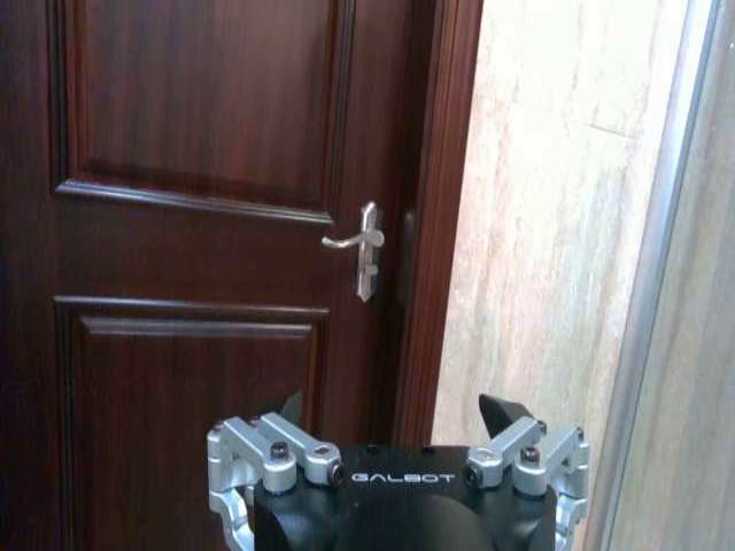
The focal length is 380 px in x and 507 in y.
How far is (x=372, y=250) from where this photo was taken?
2.289 feet

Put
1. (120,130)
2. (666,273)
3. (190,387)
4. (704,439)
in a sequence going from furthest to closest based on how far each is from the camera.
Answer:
(666,273) → (704,439) → (190,387) → (120,130)

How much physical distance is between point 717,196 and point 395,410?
2.242 ft

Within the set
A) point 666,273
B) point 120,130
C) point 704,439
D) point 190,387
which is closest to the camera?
point 120,130

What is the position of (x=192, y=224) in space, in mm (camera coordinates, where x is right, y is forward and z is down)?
(-295, 605, -67)

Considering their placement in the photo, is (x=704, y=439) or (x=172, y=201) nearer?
(x=172, y=201)

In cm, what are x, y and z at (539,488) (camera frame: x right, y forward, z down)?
(5.4, 12.4, 5.2)

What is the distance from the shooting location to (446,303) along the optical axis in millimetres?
650

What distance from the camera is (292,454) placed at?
134 millimetres

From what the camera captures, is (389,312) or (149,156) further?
(389,312)

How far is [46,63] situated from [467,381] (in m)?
0.756

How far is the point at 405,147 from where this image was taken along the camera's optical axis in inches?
26.50

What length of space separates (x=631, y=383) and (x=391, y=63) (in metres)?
0.707

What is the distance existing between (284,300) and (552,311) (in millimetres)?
525

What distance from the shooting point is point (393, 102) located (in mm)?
685

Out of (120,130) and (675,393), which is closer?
(120,130)

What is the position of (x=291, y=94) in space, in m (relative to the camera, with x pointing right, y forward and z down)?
(-0.141, 0.630, -0.233)

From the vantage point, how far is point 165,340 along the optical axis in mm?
615

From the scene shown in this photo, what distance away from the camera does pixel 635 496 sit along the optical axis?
802 mm

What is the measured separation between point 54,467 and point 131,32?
0.517 meters

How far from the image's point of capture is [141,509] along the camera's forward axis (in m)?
0.641

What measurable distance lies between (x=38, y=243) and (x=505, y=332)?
770 mm

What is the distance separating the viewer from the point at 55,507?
1.958ft
